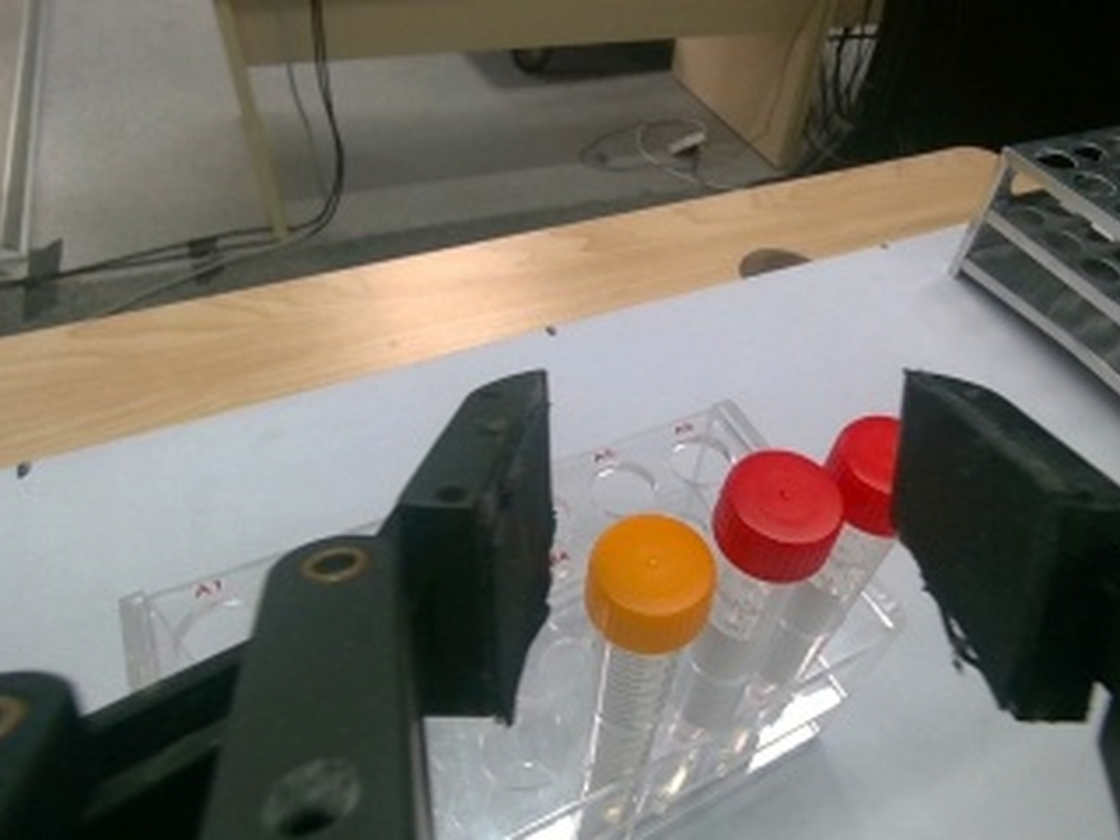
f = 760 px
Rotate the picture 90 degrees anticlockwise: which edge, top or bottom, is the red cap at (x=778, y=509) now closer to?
top
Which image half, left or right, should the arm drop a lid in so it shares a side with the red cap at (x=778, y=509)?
right
